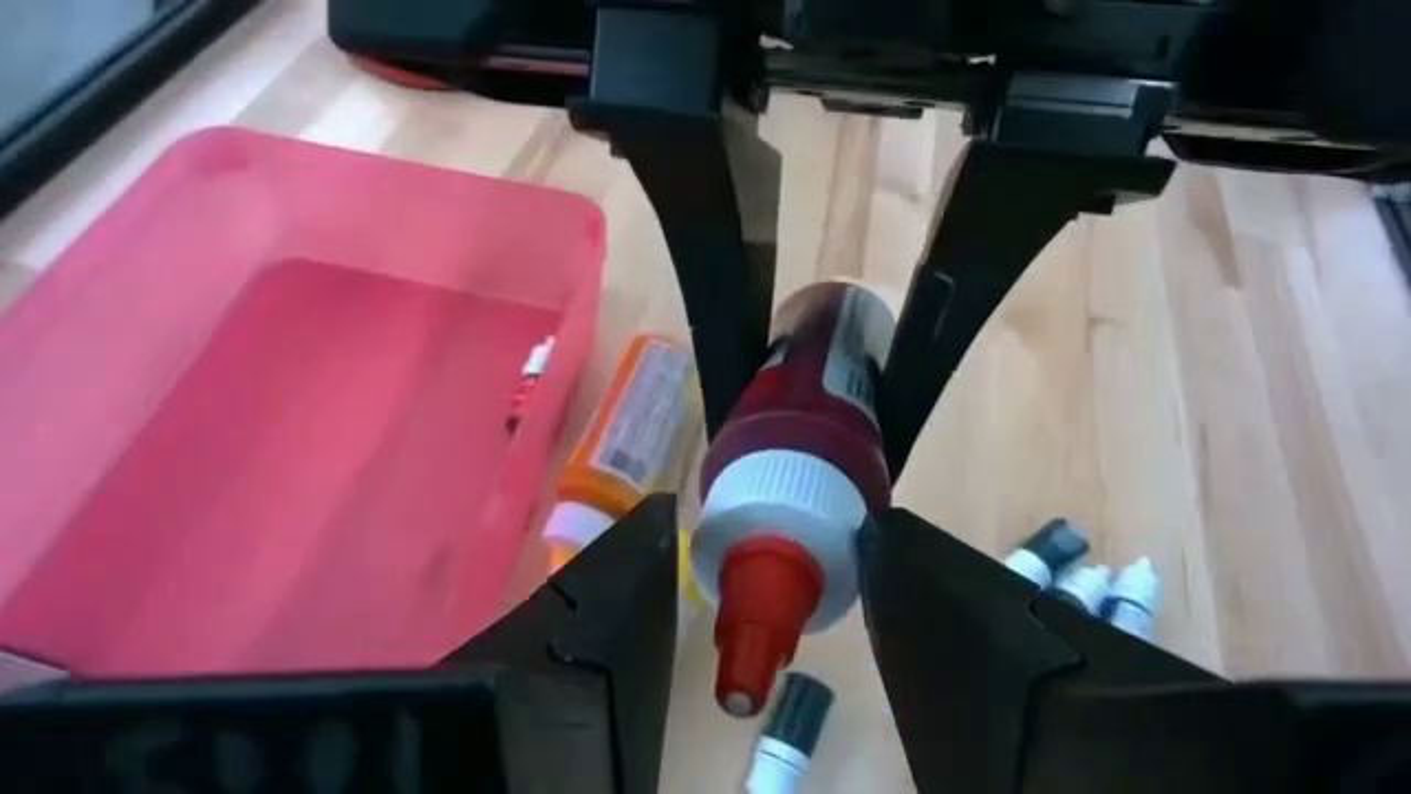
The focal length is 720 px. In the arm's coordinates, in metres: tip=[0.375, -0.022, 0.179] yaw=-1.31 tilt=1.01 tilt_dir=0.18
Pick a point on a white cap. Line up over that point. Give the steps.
White cap: pixel (777, 497)
Where the gripper would land: (777, 528)
Gap right in the image ≈ -0.001 m
Gap up in the image ≈ 0.000 m
Image right, in the arm's axes = (cos(yaw), sin(yaw)) = (cos(-1.31), sin(-1.31)) = (0.258, -0.966)
Image up, in the arm's axes = (-sin(yaw), cos(yaw)) = (0.966, 0.258)
Move = gap right × image right + gap up × image up = -0.001 × (0.258, -0.966) + 0.000 × (0.966, 0.258) = (0.000, 0.001) m
Target = tip + move = (0.375, -0.022) + (0.000, 0.001) = (0.375, -0.021) m
Distance to move = √(0.000² + 0.001²) = 0.001 m
Lined up before the move (within 0.02 m)? 0.001 < 0.02, so yes
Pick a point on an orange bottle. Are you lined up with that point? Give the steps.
Orange bottle: pixel (629, 431)
Where the gripper would land: (777, 528)
Gap right in the image ≈ -0.026 m
Gap up in the image ≈ 0.106 m
Image right, in the arm's axes = (cos(yaw), sin(yaw)) = (cos(-1.31), sin(-1.31)) = (0.258, -0.966)
Image up, in the arm's axes = (-sin(yaw), cos(yaw)) = (0.966, 0.258)
Move = gap right × image right + gap up × image up = -0.026 × (0.258, -0.966) + 0.106 × (0.966, 0.258) = (0.096, 0.052) m
Target = tip + move = (0.375, -0.022) + (0.096, 0.052) = (0.471, 0.030) m
Distance to move = √(0.096² + 0.052²) = 0.109 m
Lined up (within 0.02 m)? 0.109 ≥ 0.02, so no
